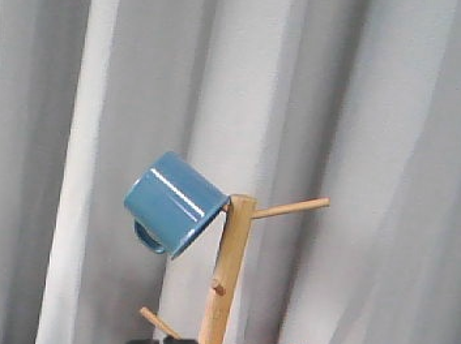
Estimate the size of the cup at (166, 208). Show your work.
Physical size ≈ 8.4 cm
Opposite edges: (140, 239), (199, 172)
Apparent size = sqrt((199 - 140)^2 + (239 - 172)^2) = 89 px
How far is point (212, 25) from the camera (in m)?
0.63
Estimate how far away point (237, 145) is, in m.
0.63
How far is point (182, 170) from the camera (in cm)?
55.4
